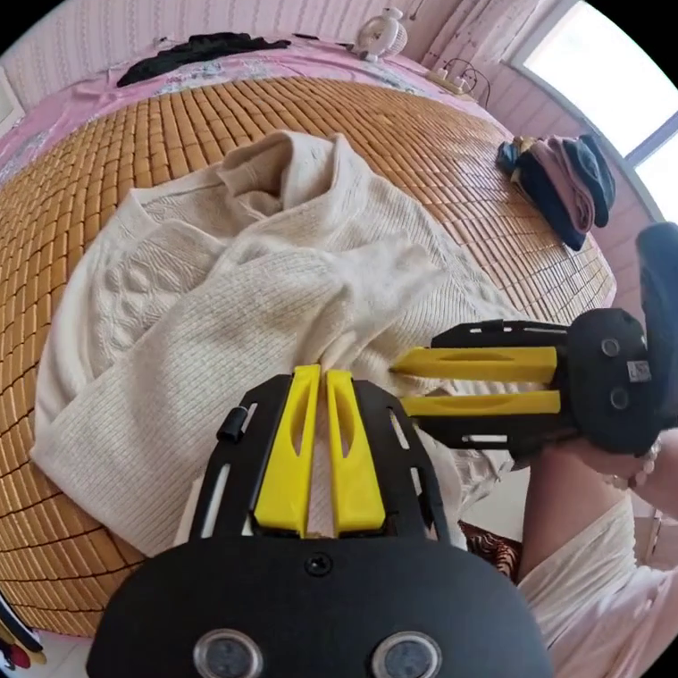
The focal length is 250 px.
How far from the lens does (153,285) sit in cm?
18.1

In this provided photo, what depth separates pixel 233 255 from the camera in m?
0.197

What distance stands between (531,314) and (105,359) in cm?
52.3

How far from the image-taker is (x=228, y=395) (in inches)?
6.11

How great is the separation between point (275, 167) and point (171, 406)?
258mm

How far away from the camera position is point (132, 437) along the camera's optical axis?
0.137 m

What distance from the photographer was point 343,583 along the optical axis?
3.6 cm

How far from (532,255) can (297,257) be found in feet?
1.571

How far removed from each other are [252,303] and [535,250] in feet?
1.808

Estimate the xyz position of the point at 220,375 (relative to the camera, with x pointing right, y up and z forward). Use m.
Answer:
(-0.080, -0.023, 0.156)

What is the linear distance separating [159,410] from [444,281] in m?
0.295

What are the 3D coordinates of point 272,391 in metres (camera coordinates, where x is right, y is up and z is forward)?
(-0.027, -0.021, 0.099)

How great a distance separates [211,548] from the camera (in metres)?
0.040

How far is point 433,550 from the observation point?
0.140 feet

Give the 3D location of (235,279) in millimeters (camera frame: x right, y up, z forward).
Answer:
(-72, 43, 165)

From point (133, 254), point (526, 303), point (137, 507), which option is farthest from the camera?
point (526, 303)

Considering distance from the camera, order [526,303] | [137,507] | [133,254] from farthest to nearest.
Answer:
1. [526,303]
2. [133,254]
3. [137,507]

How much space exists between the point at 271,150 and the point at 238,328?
219 mm

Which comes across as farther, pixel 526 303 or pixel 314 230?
pixel 526 303

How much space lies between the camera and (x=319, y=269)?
0.187 m

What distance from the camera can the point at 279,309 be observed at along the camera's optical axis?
17.1cm

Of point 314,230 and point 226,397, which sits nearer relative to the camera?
point 226,397

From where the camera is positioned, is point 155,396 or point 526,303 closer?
point 155,396
